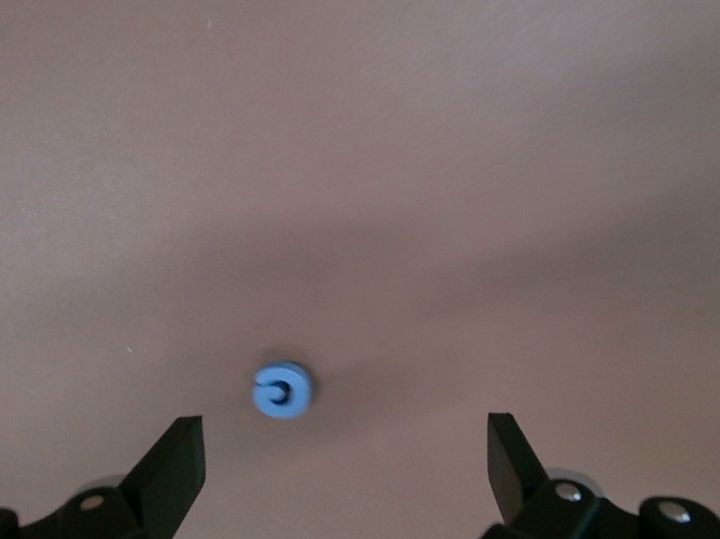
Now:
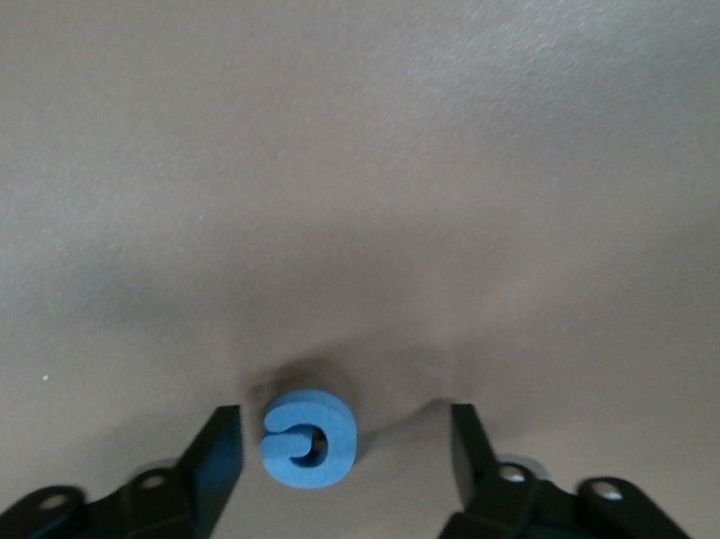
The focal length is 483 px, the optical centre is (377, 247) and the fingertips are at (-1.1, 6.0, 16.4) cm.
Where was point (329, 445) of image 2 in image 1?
[295, 394]
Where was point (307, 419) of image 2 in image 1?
[283, 378]
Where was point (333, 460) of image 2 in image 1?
[297, 402]
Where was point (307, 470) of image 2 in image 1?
[282, 407]
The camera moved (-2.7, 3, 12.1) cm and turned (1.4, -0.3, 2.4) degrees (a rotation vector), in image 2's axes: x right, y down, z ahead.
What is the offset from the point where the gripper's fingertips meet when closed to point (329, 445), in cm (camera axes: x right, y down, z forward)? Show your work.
Match in image 1: (295, 394)
Lens distortion: small
Without the rotation = (295, 394) rotated by (-1.4, 0.3, -2.4) degrees = (303, 410)
Parallax in y = 410 − 445 = -35 px
Pixels from centre = 410 − 247 = 163 px
Depth = (focal length × move down − pixels from centre × move ahead) ÷ parallax = (483 × 3 − 163 × 12.1) ÷ (-35) = (1449 − 1972.3) ÷ (-35) = -523.3 ÷ (-35) = 15.0 cm
Right of the camera = (x − centre x) × depth ÷ focal length = (329 − 377) × 15.0 ÷ 483 = -1.5 cm
Down from the camera = (y − centre y) × depth ÷ focal length = (445 − 247) × 15.0 ÷ 483 = 6.1 cm
From the fingertips = (right, down, depth) − fingertips = (-1.5, 6.1, 15.0) − (-1.1, 6.0, 16.4) = (-0.4, 0.1, -1.4) cm
Between the fingers? yes
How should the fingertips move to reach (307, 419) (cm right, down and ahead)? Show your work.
Match in image 1: (283, 378)
Lens distortion: small, but the shift is too small to rely on once the turn is undone
Depth by eye ≈ 15.3 cm
Right of the camera = (x − centre x) × depth ÷ focal length = (307 − 377) × 15.3 ÷ 483 = -2.2 cm
Down from the camera = (y − centre y) × depth ÷ focal length = (419 − 247) × 15.3 ÷ 483 = 5.4 cm
From the fingertips = (right, down, depth) − fingertips = (-2.2, 5.4, 15.3) − (-1.1, 6.0, 16.4) = (-1.1, -0.6, -1.1) cm
Between the fingers? yes
